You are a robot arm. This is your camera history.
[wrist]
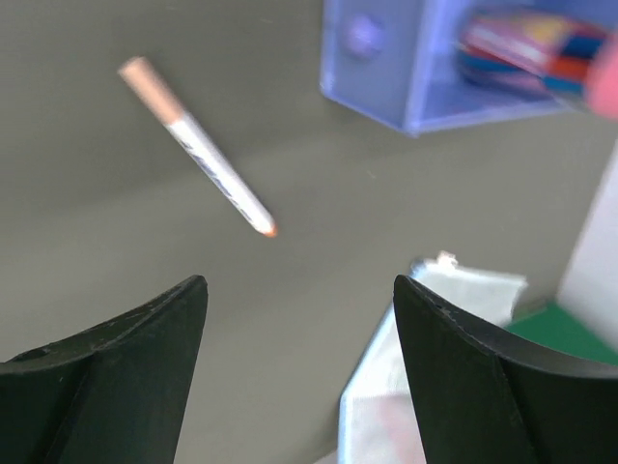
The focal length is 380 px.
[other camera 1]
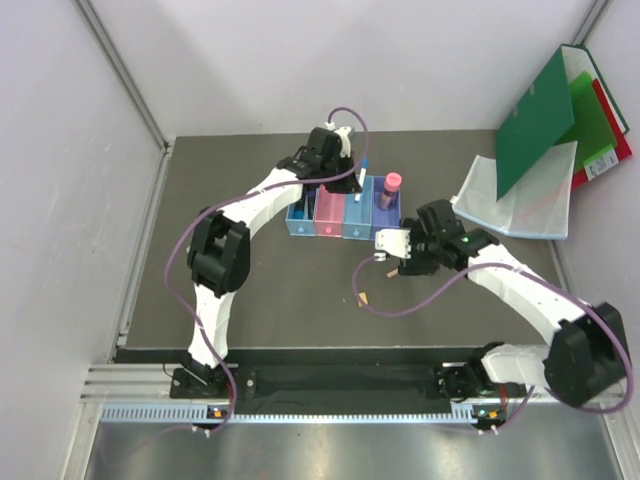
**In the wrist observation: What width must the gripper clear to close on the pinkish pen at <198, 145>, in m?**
0.014 meters

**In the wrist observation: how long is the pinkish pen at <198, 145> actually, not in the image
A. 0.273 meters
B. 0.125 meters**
B.

